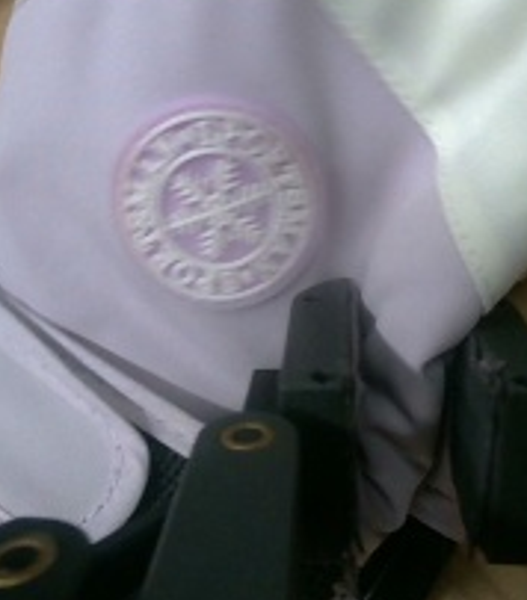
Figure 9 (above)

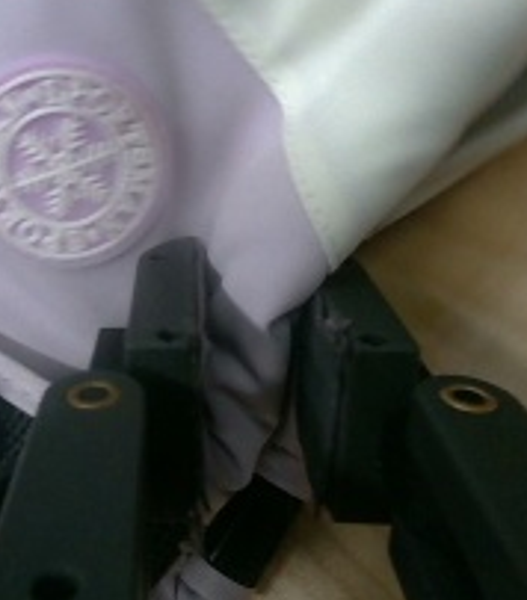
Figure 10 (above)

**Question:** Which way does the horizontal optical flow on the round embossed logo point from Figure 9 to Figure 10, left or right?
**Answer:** Left.

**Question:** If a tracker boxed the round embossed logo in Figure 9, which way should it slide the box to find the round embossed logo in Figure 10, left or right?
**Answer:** Left.

